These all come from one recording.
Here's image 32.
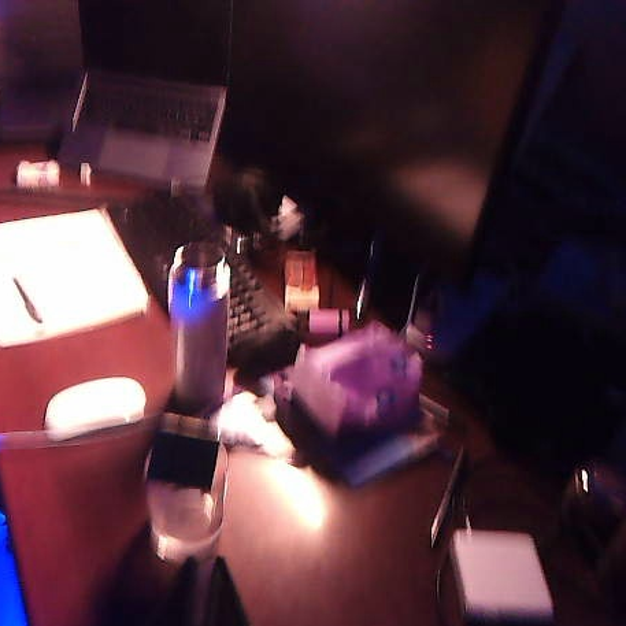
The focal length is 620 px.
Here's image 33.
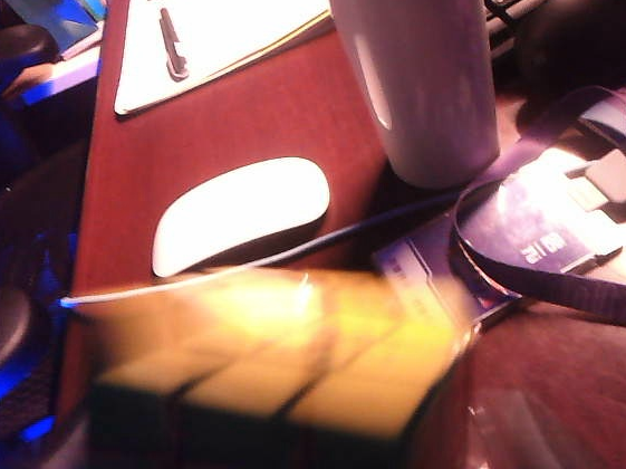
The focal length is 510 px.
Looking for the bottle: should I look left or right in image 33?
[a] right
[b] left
a
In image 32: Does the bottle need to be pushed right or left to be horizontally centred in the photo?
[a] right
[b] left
a
